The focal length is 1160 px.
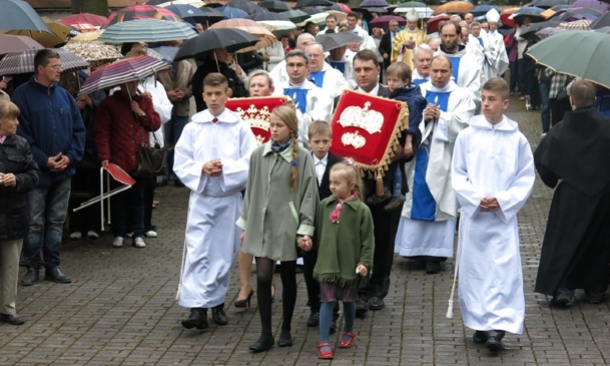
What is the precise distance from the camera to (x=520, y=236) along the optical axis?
12.7 meters

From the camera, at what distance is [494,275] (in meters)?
8.38

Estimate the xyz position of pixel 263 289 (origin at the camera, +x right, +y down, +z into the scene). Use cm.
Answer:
(-29, 76, 823)

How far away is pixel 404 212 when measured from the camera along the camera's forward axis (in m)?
11.3

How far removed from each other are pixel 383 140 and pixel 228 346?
2.05 m

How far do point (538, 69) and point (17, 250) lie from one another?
15210mm

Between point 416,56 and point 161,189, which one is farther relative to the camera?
point 161,189

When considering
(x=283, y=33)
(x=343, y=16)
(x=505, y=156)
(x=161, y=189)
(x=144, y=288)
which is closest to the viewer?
(x=505, y=156)

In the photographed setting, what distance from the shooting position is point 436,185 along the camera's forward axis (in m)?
11.1

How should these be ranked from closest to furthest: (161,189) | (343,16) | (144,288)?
(144,288), (161,189), (343,16)

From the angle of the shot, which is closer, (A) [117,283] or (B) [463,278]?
(B) [463,278]

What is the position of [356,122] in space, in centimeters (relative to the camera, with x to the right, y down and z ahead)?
(41, -48, 918)

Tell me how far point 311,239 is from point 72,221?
17.7ft

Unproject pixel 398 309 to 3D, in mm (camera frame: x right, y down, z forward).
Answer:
(765, 1036, 9492)

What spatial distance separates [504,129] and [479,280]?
3.66ft

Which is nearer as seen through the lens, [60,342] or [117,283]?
[60,342]

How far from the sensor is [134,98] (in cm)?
1205

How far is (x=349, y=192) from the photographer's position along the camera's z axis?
26.8 ft

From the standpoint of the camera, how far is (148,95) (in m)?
12.3

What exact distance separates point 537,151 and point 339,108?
5.92 feet

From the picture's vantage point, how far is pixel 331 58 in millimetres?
15142

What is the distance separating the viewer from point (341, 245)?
809 cm

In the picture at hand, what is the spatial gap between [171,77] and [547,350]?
8249mm
